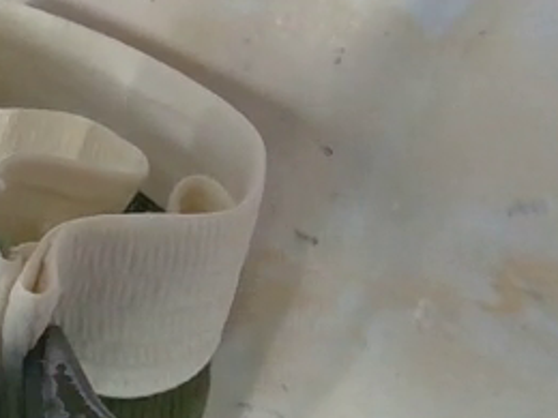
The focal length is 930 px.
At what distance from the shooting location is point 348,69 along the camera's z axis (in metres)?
0.17

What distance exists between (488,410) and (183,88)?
83 millimetres

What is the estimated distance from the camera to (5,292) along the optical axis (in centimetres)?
12.6

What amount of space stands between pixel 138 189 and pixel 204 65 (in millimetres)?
28

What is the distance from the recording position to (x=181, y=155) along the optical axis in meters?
0.18

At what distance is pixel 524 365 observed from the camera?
183 mm

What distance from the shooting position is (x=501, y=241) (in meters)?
0.18

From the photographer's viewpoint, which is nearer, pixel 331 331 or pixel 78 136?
pixel 78 136

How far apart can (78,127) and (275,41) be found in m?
0.04

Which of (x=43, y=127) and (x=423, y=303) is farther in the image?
(x=423, y=303)

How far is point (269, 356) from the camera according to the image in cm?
19.9

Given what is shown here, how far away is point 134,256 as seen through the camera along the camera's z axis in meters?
0.14

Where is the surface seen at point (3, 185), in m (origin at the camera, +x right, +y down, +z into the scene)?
(-0.045, -0.004, 0.148)

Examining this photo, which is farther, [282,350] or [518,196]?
[282,350]

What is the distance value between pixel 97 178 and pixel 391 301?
2.44 inches

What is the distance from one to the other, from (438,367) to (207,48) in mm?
75

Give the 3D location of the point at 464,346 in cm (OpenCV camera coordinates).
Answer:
(3.3, 2.6, 18.5)

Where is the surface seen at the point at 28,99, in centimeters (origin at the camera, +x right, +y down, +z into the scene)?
(-4.9, -2.2, 17.7)

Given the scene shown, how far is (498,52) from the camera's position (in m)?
0.17

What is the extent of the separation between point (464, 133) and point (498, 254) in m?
0.02

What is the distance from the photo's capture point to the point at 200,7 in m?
0.18
